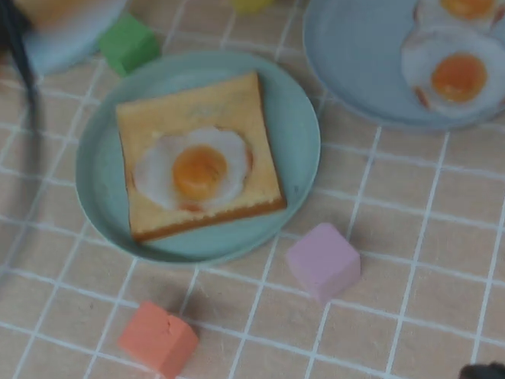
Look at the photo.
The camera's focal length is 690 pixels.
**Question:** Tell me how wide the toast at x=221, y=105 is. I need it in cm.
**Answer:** My estimate is 10.9 cm.

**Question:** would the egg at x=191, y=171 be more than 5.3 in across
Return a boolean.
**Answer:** false

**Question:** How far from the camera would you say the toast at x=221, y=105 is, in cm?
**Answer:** The depth is 52.9 cm.

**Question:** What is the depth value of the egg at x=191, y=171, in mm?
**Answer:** Roughly 498 mm from the viewpoint.

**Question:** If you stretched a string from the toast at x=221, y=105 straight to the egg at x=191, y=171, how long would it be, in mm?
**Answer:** That's roughly 66 mm.

